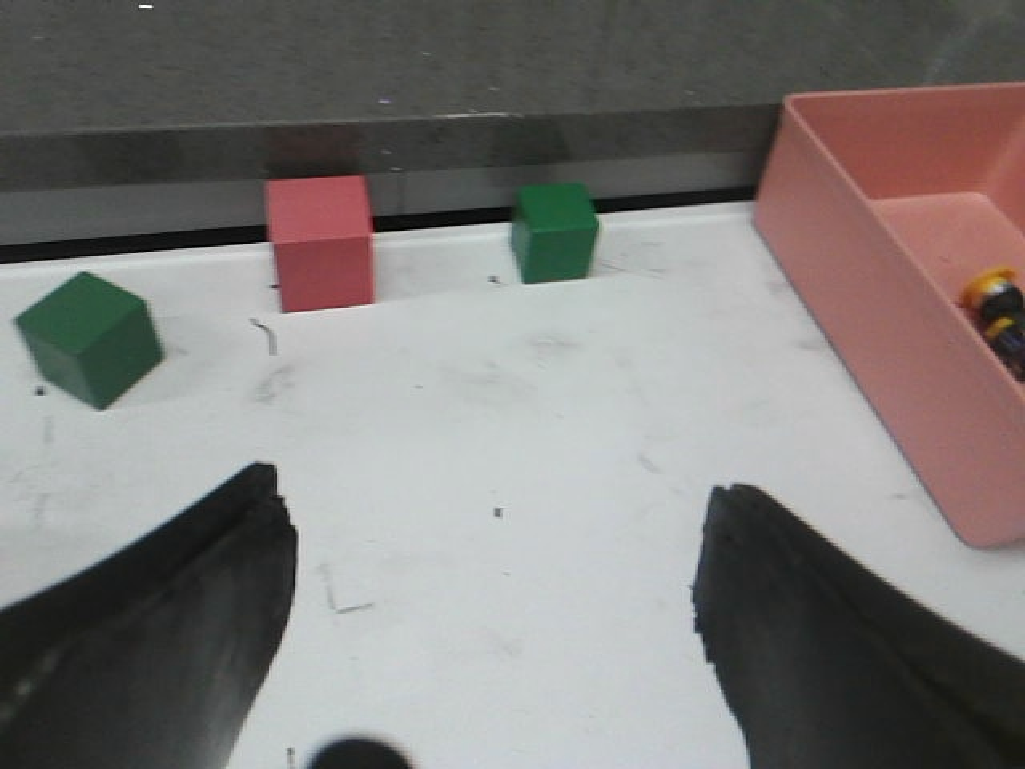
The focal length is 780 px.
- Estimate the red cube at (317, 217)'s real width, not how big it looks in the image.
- Somewhere near 5.5 cm.
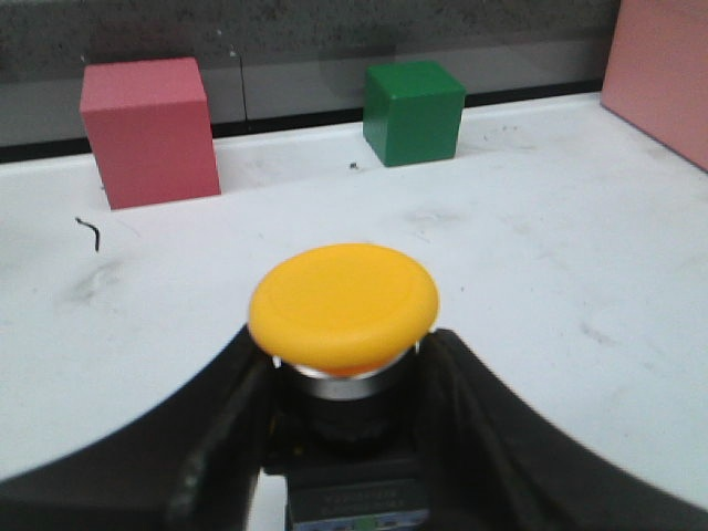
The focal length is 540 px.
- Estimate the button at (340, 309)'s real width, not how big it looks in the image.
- Somewhere near 3.6 cm.
